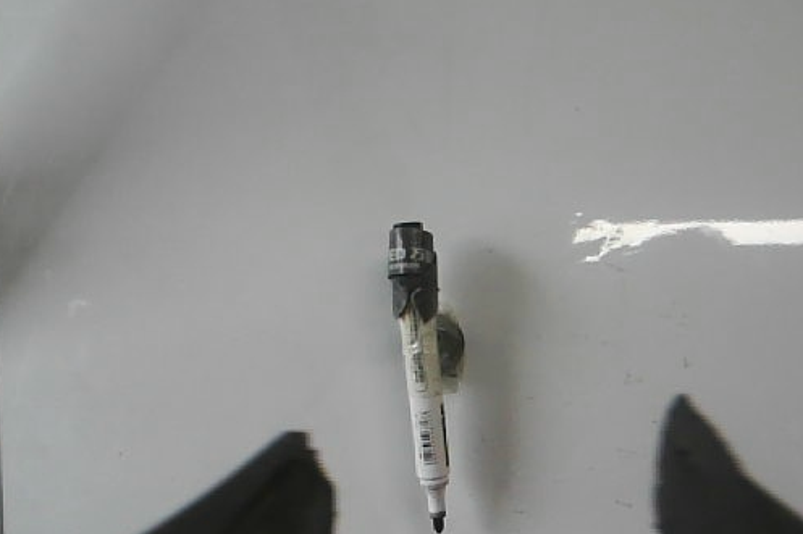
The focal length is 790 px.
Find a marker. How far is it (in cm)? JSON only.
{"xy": [409, 258], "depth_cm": 32.4}
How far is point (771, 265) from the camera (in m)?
0.353
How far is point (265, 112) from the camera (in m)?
0.359
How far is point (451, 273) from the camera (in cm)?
35.9
